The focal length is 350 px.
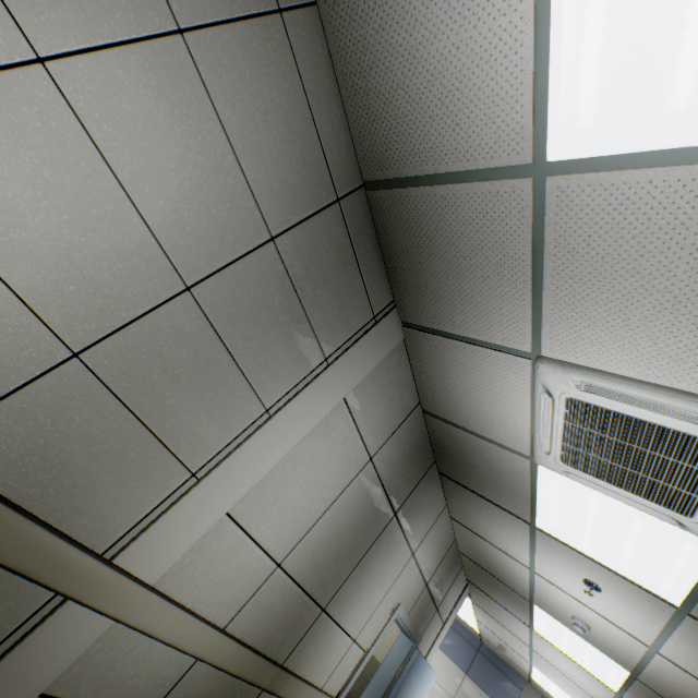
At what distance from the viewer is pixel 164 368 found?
5.10ft

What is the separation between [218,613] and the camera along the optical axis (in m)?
2.15

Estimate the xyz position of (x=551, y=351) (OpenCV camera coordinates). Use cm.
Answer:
(109, 1, 188)

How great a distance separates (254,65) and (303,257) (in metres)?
0.84

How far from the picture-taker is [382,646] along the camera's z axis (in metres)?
5.41

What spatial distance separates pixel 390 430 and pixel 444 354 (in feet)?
2.83

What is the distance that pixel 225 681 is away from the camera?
2342 mm

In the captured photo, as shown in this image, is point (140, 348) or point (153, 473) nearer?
point (140, 348)

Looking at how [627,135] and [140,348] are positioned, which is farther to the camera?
[140,348]

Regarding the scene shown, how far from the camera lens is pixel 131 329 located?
1430 millimetres

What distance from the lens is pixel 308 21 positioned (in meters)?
1.61

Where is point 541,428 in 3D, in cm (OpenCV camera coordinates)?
(122, 50, 222)

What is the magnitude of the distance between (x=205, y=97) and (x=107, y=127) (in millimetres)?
400

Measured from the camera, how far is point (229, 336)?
1734 mm

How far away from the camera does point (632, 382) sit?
65.4 inches

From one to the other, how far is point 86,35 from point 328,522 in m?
2.91

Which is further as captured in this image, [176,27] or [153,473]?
[153,473]

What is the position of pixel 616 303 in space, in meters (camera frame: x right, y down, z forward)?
(1.16, -0.20, 1.51)

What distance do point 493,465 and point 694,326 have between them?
1.93m

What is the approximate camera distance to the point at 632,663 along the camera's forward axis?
3.44m

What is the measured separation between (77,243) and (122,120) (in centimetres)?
47

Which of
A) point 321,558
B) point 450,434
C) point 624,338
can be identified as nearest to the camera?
point 624,338

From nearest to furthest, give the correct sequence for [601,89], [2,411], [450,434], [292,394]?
[601,89] < [2,411] < [292,394] < [450,434]
